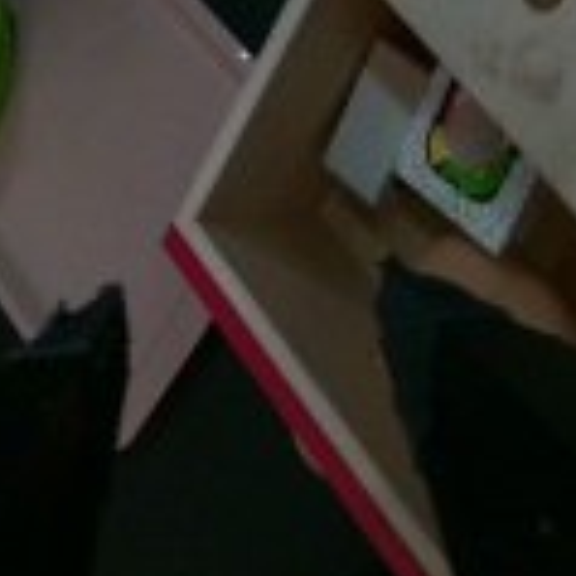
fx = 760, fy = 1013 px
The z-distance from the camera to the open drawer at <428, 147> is 22.8 cm.
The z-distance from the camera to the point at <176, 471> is 34.3 cm.
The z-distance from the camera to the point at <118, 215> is 35.2 cm.
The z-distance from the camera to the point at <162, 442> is 34.7 cm.
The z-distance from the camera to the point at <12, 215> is 38.5 cm.
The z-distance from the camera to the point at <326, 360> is 21.7 cm.
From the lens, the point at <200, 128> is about 32.9 cm away.
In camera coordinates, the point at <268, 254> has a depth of 23.9 cm.
